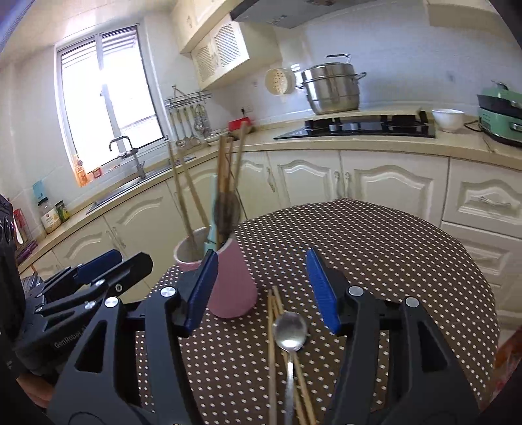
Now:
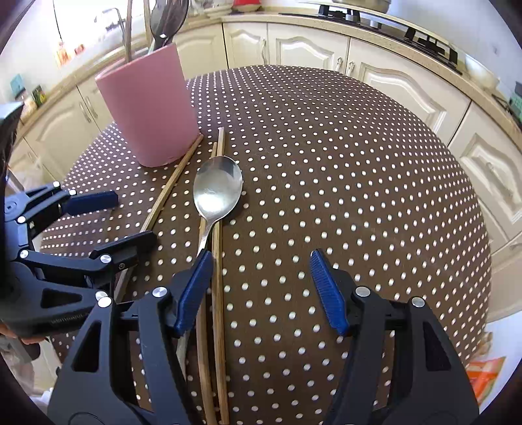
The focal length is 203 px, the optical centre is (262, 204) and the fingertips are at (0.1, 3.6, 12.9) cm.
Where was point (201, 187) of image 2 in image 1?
[280, 335]
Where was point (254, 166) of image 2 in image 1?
[306, 308]
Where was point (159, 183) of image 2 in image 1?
[240, 330]
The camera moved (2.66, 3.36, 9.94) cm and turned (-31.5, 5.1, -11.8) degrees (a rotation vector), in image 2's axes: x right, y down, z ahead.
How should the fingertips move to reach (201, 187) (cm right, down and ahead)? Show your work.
Same point in image 1: (280, 335)
Lens distortion: noticeable, but triangulation still works here
With the camera's turn undone = (280, 335) rotated by (31.5, -5.1, 11.8) degrees = (248, 208)
Shift in x = 248 - 201 = 47 px
Pixels from centre = 248 - 262 = -14 px
Depth = (focal length * move right - pixels from centre * move ahead) / shift = (203 * 2.66 - (-14) * 9.94) / 47 = (539.98 - (-139.16)) / 47 = 679.14 / 47 = 14.4 cm
Right of the camera ~ -4.5 cm
Down from the camera ~ -1.2 cm
From the fingertips = (right, down, depth) - fingertips = (-4.5, -1.2, 14.4) - (0.1, 3.6, 12.9) = (-4.6, -4.8, 1.5) cm
Would the fingertips close on that exact spot? no
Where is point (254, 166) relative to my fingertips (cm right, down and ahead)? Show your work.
Same point in image 1: (306, 308)
Lens distortion: too large to triangulate
Depth by eye ~ 17.8 cm
Right of the camera = (x - centre x) * depth / focal length = (254 - 262) * 17.8 / 203 = -0.7 cm
Down from the camera = (y - centre y) * depth / focal length = (166 - 204) * 17.8 / 203 = -3.3 cm
From the fingertips = (right, down, depth) - fingertips = (-0.7, -3.3, 17.8) - (0.1, 3.6, 12.9) = (-0.8, -6.9, 4.9) cm
Would the fingertips close on that exact spot? no
